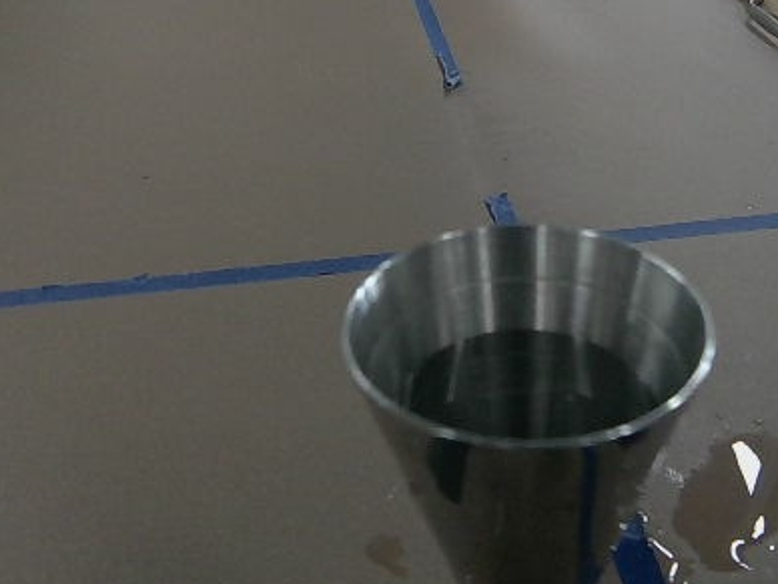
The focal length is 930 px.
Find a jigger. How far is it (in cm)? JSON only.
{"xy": [528, 362], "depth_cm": 14.6}
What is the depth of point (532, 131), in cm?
44.2
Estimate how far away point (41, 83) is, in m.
0.491
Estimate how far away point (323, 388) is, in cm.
28.5
